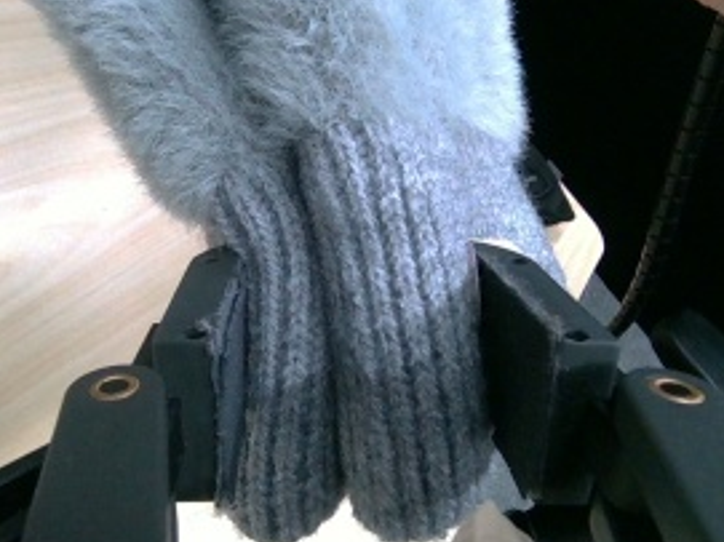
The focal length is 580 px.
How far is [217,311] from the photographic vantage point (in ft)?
0.253

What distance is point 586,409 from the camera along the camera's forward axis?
0.075 meters

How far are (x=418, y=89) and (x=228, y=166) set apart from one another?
0.034 m

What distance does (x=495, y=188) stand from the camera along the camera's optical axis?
11.0 centimetres

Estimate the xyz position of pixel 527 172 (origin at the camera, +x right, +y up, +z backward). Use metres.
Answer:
(0.135, 0.082, -0.492)

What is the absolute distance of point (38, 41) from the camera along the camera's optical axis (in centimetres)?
28.4

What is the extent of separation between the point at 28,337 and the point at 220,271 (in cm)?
17.9

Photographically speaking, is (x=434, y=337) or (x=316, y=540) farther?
(x=316, y=540)

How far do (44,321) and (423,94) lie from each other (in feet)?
0.659

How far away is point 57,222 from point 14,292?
39mm

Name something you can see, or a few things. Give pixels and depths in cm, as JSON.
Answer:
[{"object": "knitted cuff", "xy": [359, 388], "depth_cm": 8.9}]

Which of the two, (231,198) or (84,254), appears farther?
(84,254)

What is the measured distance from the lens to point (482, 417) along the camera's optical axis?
92 mm

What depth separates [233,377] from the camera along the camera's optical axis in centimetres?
8.3

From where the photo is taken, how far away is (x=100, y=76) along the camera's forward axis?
9.1cm

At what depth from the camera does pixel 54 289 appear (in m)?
0.238

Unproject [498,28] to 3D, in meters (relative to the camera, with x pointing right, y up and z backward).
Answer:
(0.029, 0.053, -0.126)

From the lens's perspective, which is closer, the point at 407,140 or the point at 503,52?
the point at 407,140
